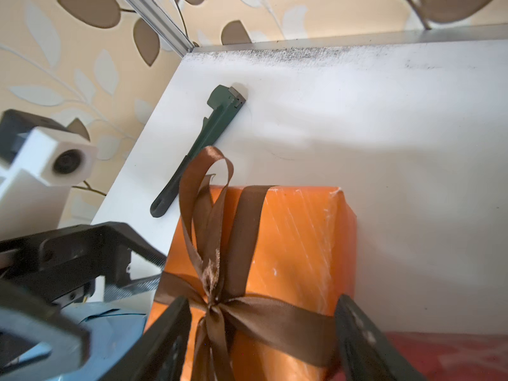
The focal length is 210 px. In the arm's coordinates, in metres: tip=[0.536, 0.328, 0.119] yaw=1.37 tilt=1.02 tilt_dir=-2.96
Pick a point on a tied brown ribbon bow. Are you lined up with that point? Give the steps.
Tied brown ribbon bow: pixel (213, 303)
Spot straight below the gripper: (286, 306)
Error right in the picture ≈ -0.047 m
Error up in the picture ≈ 0.001 m
Picture right, in the arm's axes = (cos(yaw), sin(yaw)) = (cos(1.37), sin(1.37)) = (0.199, 0.980)
Picture up, in the arm's axes = (-sin(yaw), cos(yaw)) = (-0.980, 0.199)
Move = error right · picture right + error up · picture up = -0.047 · (0.199, 0.980) + 0.001 · (-0.980, 0.199) = (-0.010, -0.046) m
New position = tip + move = (0.536, 0.328) + (-0.010, -0.046) = (0.526, 0.282) m
Length of the move = √((-0.010)² + (-0.046)²) = 0.047 m
Lined up (within 0.02 m)? 0.047 ≥ 0.02, so no
